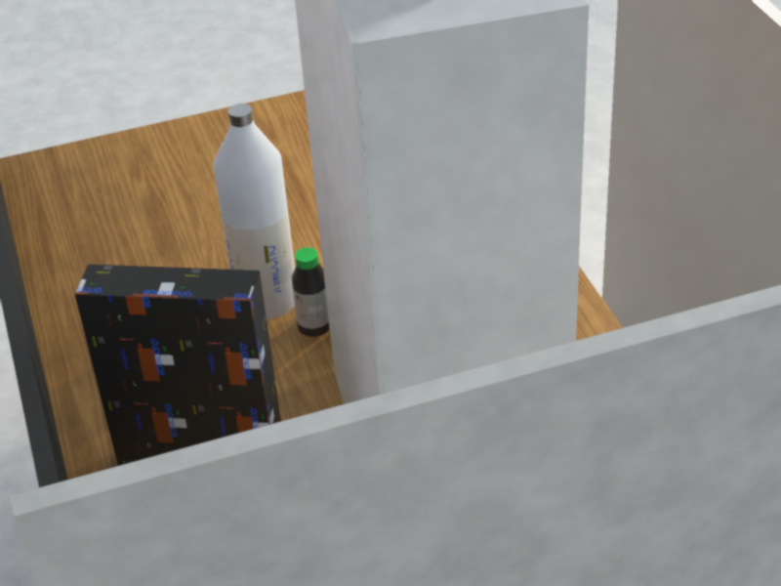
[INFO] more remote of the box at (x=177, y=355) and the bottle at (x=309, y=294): the bottle
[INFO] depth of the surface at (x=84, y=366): 6.4 feet
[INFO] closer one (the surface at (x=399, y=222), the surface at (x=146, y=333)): the surface at (x=399, y=222)
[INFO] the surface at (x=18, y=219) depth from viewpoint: 7.3 feet
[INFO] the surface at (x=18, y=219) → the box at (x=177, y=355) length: 2.2 feet
